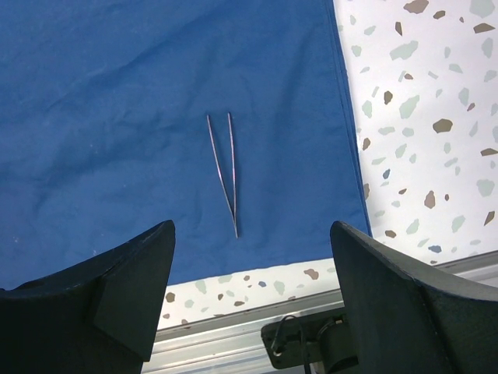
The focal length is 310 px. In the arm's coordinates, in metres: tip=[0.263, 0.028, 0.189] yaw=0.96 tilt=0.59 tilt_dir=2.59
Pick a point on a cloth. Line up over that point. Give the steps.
Cloth: at (113, 83)
Spot straight below the gripper: (260, 161)
Gap right in the image ≈ -0.140 m
Gap up in the image ≈ 0.075 m
Image right, in the arm's axes = (cos(yaw), sin(yaw)) = (cos(0.96), sin(0.96)) = (0.574, 0.819)
Image up, in the arm's axes = (-sin(yaw), cos(yaw)) = (-0.819, 0.574)
Move = gap right × image right + gap up × image up = -0.140 × (0.574, 0.819) + 0.075 × (-0.819, 0.574) = (-0.142, -0.072) m
Goal = tip + move = (0.263, 0.028) + (-0.142, -0.072) = (0.121, -0.044) m
Length of the move = √((-0.142)² + (-0.072)²) = 0.159 m
Lined up before the move (within 0.02 m)? 0.159 ≥ 0.02, so no
